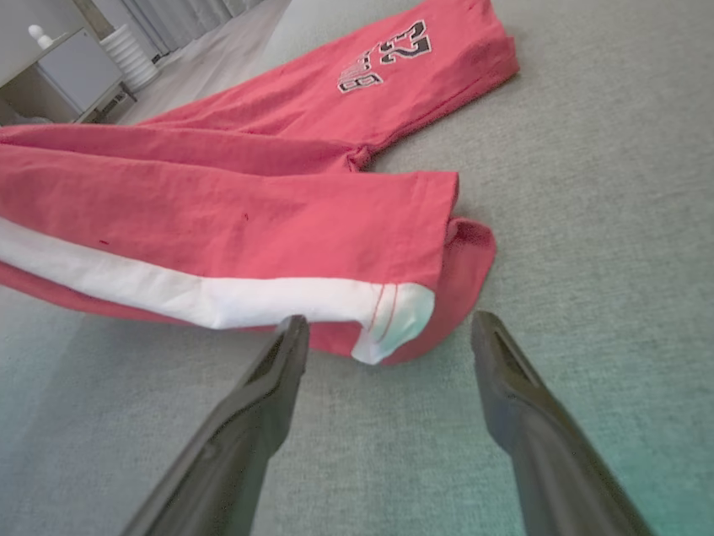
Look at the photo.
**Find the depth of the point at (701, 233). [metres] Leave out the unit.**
0.127

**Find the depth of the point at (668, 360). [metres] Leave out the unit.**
0.111

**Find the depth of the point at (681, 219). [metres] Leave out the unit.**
0.132

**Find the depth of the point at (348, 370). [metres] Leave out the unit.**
0.156

